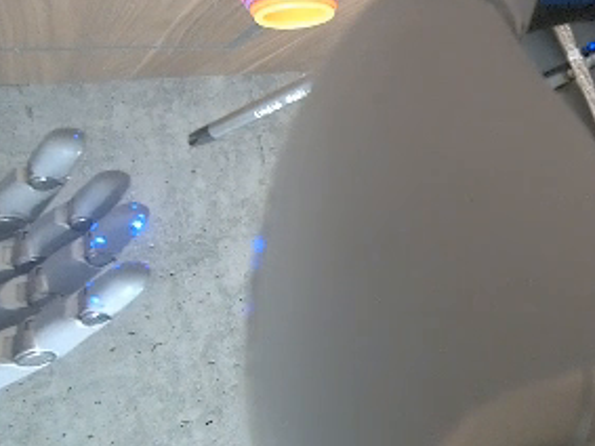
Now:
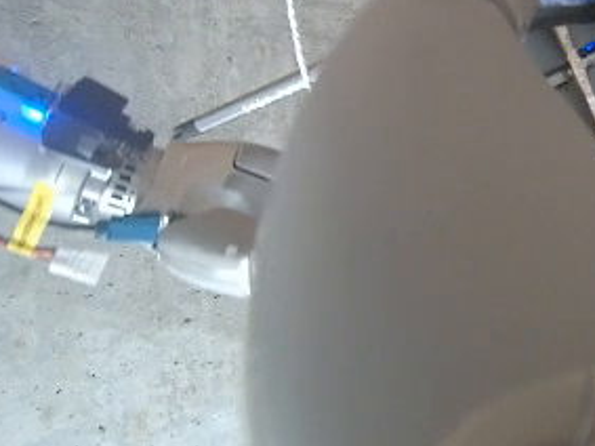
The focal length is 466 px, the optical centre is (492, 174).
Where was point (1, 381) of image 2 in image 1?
out of view
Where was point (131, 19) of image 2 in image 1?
[84, 152]
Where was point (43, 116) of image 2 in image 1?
moved
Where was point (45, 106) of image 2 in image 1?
moved
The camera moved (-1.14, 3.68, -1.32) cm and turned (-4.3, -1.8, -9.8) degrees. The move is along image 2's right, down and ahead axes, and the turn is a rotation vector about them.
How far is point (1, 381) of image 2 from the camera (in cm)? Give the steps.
Same point in image 1: out of view, so can't triangulate
Depth ≈ 67.7 cm
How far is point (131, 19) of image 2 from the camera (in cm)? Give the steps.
Same point in image 1: (84, 152)
Lens distortion: small, but non-square pixels can throw off triangulation
Depth ≈ 75.3 cm
